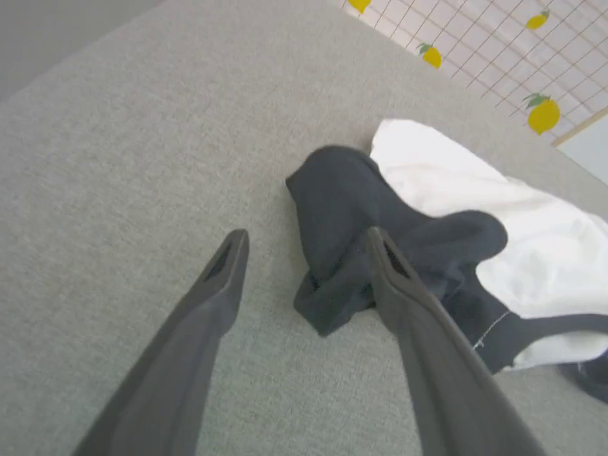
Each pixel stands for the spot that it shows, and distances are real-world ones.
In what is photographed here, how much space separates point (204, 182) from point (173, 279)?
2.71 inches

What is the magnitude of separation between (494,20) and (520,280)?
76.1 cm

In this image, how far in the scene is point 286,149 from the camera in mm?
242

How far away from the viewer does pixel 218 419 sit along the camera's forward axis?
16.1cm

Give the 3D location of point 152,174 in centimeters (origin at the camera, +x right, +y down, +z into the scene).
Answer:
(-9.9, -3.5, 19.9)

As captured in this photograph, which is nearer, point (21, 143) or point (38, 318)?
point (38, 318)

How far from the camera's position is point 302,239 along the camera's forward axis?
0.643 feet

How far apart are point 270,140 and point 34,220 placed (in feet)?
0.52

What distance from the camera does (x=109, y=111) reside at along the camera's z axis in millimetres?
208

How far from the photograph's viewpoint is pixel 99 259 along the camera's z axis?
0.556 feet

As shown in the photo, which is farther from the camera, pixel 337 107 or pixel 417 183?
pixel 337 107

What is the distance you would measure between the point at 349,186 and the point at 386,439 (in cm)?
15.1

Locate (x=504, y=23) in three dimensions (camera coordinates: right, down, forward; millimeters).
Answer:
(460, -469, 695)

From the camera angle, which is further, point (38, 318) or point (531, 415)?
point (531, 415)

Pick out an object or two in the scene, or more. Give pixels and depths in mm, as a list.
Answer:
- garment (555, 253): 220 mm

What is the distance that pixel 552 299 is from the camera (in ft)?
0.70

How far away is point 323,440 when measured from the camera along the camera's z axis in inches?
6.83

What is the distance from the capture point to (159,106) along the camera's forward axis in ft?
0.73
